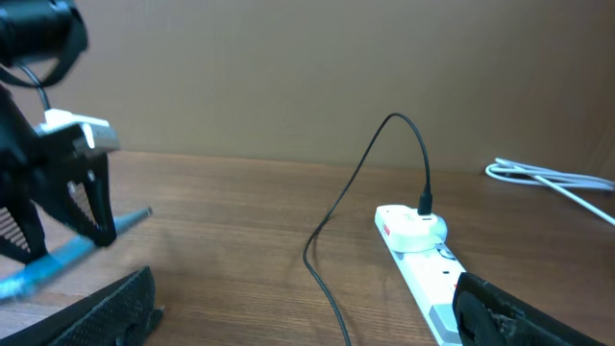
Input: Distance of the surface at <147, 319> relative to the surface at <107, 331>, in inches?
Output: 0.8
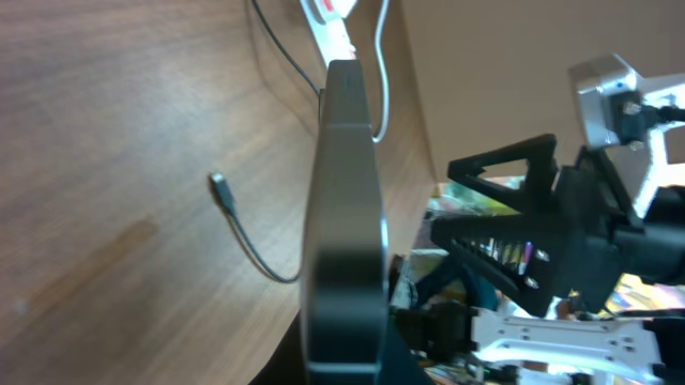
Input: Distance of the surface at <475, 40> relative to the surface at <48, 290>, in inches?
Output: 33.4
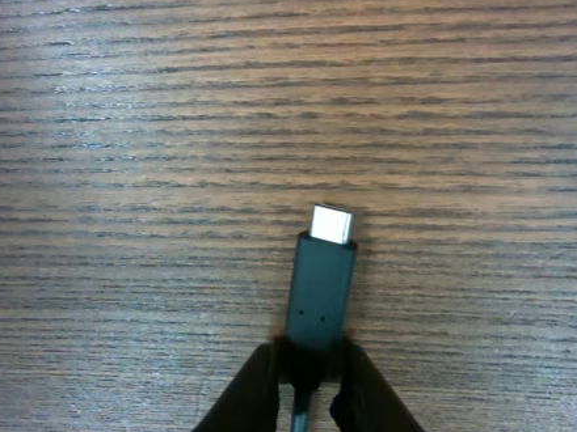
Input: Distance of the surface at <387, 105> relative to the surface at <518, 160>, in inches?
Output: 1.1
